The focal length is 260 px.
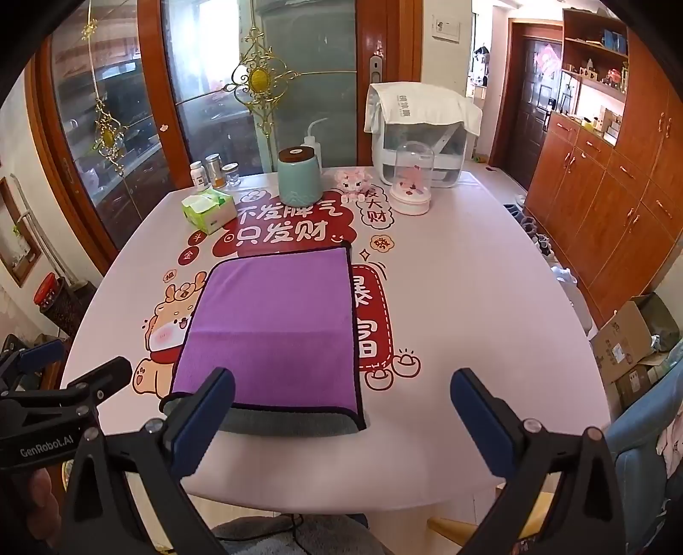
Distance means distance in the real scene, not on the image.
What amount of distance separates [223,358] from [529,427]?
0.395 m

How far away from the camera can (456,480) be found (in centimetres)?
24.9

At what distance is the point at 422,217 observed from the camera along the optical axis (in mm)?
596

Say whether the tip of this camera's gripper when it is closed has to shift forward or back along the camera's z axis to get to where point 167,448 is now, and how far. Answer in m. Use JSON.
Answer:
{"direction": "back", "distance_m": 0.072}

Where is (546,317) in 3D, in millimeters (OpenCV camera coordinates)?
(401, 48, 398)

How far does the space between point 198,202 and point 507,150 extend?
3.460m

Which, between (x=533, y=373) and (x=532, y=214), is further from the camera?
(x=532, y=214)

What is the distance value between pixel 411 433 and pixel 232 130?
3.111 feet

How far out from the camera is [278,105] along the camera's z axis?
657 millimetres

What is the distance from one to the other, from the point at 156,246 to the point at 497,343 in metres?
0.816

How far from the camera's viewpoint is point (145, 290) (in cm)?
46.9

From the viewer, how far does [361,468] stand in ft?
0.889

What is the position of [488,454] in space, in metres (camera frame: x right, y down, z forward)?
(0.053, 0.058, 0.070)

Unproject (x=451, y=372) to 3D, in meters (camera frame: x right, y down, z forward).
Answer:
(0.161, 0.116, 0.350)

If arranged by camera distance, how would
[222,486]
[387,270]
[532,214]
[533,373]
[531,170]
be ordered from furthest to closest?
[531,170], [532,214], [387,270], [533,373], [222,486]

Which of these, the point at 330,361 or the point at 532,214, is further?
the point at 532,214

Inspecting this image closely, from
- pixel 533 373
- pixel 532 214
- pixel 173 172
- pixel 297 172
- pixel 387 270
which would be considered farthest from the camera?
pixel 532 214

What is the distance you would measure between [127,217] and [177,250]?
2.784 ft

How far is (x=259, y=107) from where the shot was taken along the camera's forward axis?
0.641 meters

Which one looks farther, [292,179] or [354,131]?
[354,131]

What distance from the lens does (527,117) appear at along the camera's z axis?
6.210 feet

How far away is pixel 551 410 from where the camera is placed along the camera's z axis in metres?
0.287

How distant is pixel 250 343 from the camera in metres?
0.384

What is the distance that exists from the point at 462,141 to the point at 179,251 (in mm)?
797

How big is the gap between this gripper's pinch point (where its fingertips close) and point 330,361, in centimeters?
24.5

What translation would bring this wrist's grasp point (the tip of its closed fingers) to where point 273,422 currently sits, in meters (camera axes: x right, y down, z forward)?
(-0.088, 0.126, 0.166)

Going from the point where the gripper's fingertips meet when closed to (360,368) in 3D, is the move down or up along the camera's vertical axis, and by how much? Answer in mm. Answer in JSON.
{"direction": "down", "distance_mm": 70}
